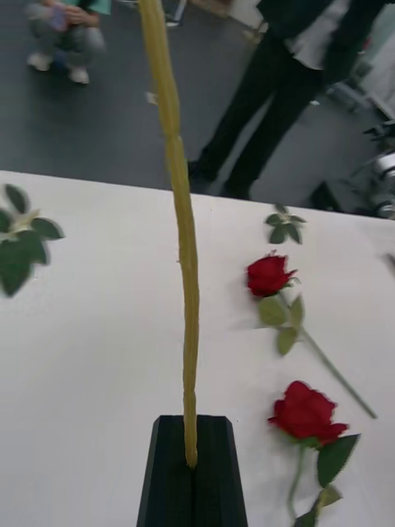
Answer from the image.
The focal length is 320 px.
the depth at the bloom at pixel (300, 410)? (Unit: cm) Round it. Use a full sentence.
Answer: The range from the camera to the bloom at pixel (300, 410) is 39 cm.
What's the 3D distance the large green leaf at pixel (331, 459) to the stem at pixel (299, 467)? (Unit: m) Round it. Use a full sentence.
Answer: The segment joining the large green leaf at pixel (331, 459) and the stem at pixel (299, 467) has a length of 0.07 m.
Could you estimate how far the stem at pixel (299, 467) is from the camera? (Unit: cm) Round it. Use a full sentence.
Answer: From where the picture was taken, the stem at pixel (299, 467) is about 40 cm away.
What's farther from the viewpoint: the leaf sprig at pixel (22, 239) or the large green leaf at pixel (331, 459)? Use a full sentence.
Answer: Ranking the leaf sprig at pixel (22, 239) and the large green leaf at pixel (331, 459) by depth, the farther comes out as the leaf sprig.
